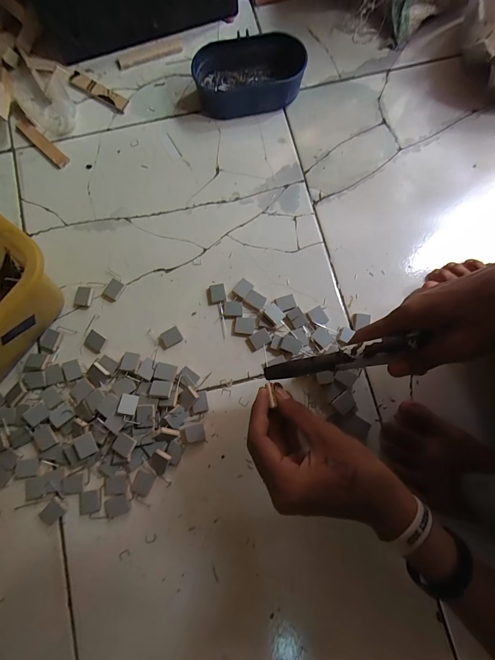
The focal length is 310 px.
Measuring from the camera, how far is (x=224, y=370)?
394 millimetres

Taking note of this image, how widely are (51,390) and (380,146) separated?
55.8 centimetres

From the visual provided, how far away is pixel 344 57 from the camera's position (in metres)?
0.47

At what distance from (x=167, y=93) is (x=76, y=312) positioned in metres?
0.35

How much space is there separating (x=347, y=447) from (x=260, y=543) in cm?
19.9

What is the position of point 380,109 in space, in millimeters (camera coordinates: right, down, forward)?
(197, -326, 458)

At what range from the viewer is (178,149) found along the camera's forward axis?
1.470 ft

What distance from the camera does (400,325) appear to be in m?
0.27

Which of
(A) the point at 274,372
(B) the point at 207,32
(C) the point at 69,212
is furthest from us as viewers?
(B) the point at 207,32

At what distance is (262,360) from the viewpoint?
396 mm

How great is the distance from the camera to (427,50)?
18.87 inches

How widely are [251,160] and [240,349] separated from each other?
27.3 centimetres

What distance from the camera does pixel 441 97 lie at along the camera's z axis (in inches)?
18.67

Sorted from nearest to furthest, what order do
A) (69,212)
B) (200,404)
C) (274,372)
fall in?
(274,372), (200,404), (69,212)

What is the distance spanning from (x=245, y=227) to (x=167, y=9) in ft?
1.14

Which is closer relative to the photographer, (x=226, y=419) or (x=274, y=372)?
(x=274, y=372)

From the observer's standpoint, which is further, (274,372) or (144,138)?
(144,138)

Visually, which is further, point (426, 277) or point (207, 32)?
point (207, 32)

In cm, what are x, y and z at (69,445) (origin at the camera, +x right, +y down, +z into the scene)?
(-20.6, 13.3, 35.8)

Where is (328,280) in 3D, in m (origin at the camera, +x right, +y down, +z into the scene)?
(0.108, -0.066, 0.416)

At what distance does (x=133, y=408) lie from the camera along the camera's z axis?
0.36 meters

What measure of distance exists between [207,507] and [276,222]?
37.5 centimetres

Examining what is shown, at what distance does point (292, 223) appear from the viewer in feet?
1.42
